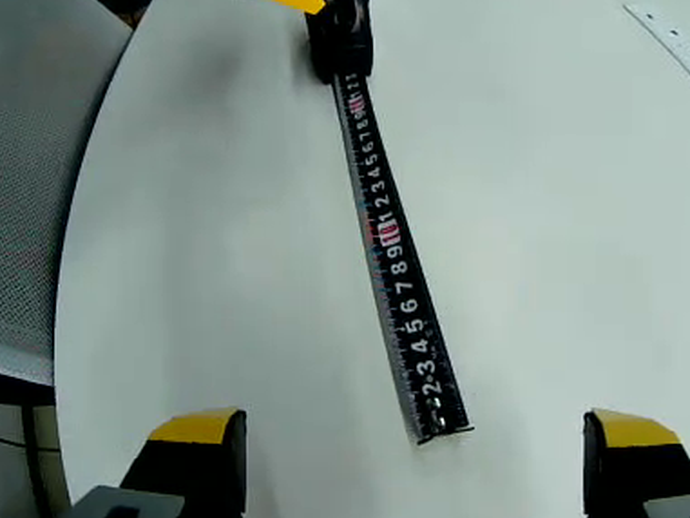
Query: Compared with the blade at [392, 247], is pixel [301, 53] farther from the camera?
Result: yes
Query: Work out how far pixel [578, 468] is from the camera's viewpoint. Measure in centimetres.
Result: about 14.1 cm
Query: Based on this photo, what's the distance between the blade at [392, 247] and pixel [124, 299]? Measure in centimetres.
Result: about 17.6 cm
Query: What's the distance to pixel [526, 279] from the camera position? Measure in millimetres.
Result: about 183 mm
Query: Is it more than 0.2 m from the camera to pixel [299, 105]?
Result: yes
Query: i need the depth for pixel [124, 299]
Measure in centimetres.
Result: about 22.2 cm
